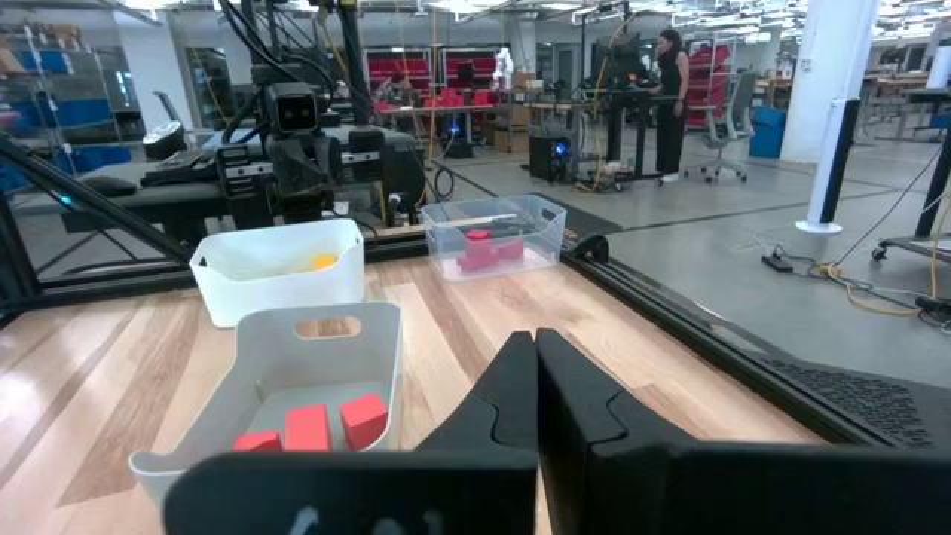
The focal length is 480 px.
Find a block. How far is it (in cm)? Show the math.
Location: (308, 437)
Edges: (286, 428), (329, 428)
Apparent size = 329 - 286 = 43 px
Actual size ≈ 3.2 cm
Distance = focal length × actual size / apparent size = 480 × 3.2 / 43 = 35.7 cm
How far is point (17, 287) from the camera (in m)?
0.61
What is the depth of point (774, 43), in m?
4.80
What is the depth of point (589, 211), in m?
4.07
